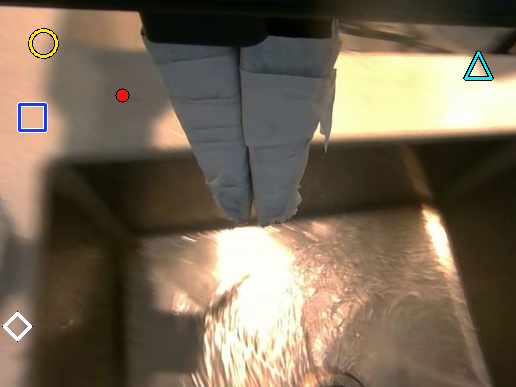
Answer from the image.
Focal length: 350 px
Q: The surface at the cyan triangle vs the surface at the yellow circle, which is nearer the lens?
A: The surface at the yellow circle.
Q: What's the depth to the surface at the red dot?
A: 30.1 cm.
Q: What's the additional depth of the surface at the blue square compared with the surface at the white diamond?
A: 4.4 cm.
